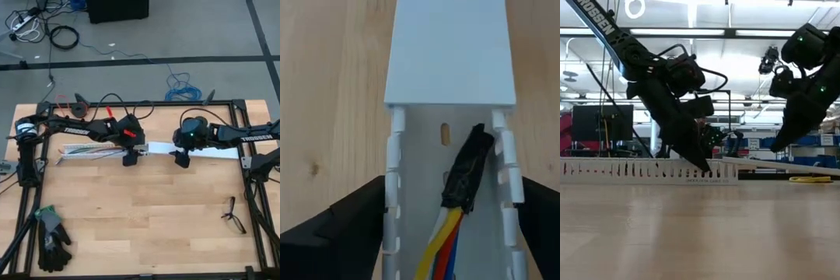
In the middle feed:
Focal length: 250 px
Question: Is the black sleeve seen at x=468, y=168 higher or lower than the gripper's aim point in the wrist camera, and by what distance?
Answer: Up 0.3 in.

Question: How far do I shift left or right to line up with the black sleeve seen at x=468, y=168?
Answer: Right 0.2 in.

